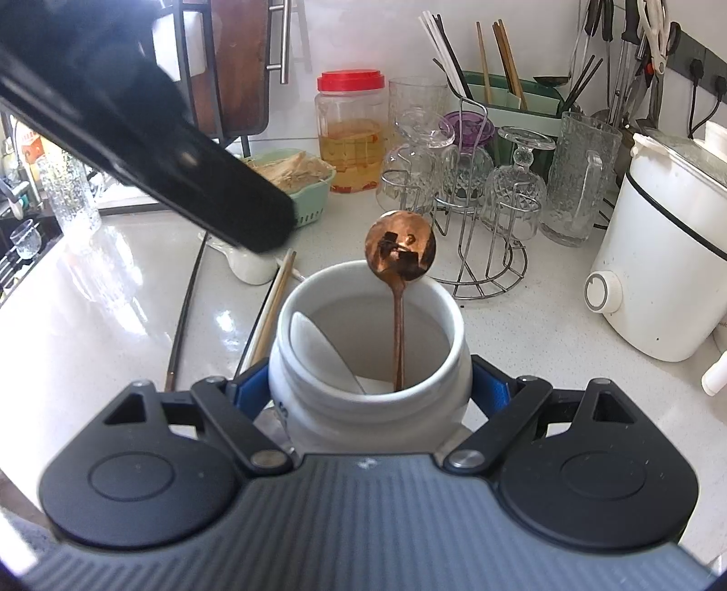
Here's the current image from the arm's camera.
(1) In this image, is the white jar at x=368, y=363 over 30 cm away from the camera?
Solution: Nope
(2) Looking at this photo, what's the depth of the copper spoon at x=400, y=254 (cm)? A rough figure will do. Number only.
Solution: 12
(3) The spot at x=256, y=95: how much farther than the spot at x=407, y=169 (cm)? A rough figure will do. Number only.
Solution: 9
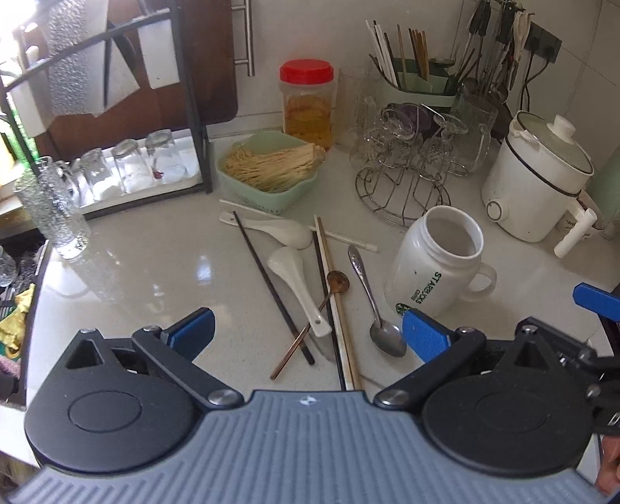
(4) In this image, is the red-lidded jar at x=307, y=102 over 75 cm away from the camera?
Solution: Nope
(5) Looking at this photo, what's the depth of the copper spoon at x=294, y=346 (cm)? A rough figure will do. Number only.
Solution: 31
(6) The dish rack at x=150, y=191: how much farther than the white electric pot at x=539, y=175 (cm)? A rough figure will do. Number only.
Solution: 10
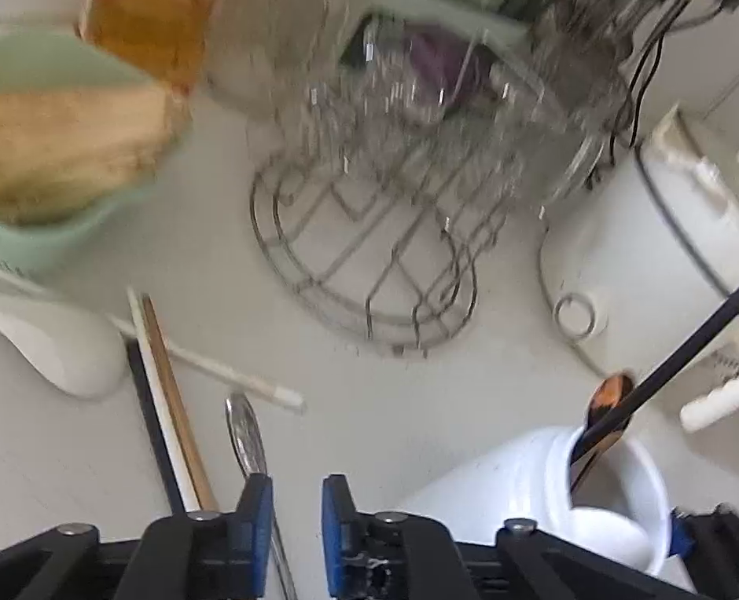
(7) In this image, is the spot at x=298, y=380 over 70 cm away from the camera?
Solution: Nope
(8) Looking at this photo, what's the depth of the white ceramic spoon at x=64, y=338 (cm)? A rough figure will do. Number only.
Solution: 24
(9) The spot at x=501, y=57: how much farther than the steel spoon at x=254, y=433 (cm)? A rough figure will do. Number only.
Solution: 18
